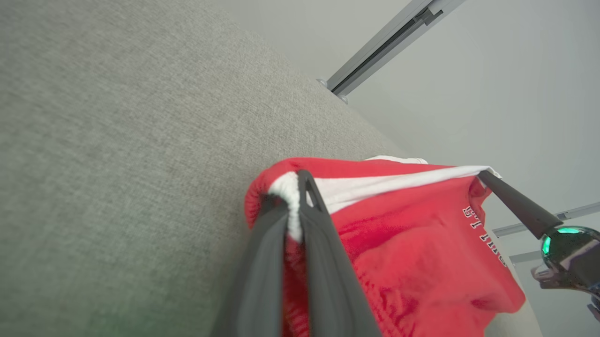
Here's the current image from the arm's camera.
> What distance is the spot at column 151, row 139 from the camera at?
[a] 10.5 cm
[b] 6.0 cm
[a]
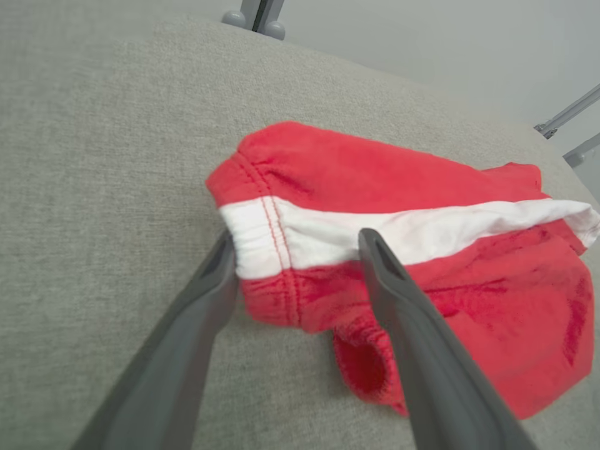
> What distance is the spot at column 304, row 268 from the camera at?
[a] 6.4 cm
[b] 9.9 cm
[b]
